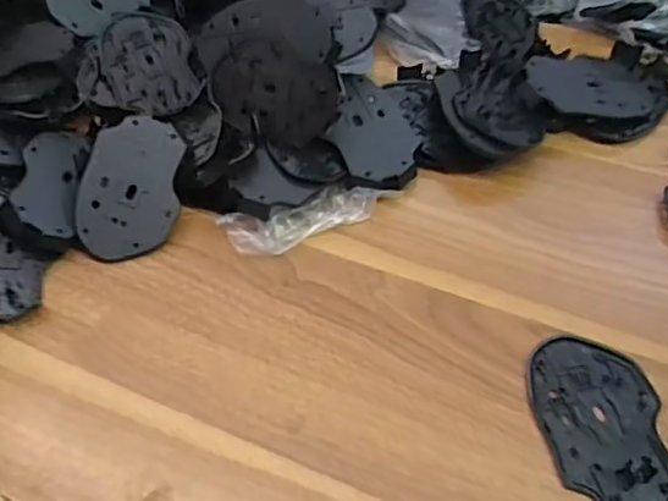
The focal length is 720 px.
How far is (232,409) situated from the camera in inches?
17.67

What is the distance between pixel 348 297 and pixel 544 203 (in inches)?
6.93

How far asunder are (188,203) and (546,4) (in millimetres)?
420

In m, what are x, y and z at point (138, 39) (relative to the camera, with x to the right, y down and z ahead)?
(-0.167, -0.181, 0.607)

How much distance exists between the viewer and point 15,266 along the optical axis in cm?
51.4

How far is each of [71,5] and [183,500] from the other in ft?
1.524

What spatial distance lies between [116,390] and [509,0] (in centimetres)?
51.6

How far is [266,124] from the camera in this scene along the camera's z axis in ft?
1.852

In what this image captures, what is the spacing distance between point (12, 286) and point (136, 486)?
182mm

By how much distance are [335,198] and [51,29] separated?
30.8 centimetres

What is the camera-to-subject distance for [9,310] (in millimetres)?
493

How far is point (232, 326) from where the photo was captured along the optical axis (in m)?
0.485

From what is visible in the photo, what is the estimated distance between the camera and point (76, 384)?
0.461 metres

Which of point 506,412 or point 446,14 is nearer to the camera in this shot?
point 506,412

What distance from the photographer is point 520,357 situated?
0.467 meters

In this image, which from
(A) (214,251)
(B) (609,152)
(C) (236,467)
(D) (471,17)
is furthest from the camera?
(D) (471,17)

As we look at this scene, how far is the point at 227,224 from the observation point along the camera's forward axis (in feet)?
1.757

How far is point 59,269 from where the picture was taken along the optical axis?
1.697 ft

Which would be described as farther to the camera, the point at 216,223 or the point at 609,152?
the point at 609,152

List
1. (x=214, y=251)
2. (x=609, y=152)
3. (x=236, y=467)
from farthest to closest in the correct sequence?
(x=609, y=152), (x=214, y=251), (x=236, y=467)

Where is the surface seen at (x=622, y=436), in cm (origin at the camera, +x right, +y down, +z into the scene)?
(16.8, 10.9, 43.2)

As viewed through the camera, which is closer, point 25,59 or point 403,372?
point 403,372

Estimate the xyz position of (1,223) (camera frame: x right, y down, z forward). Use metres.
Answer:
(-0.246, -0.020, 0.519)
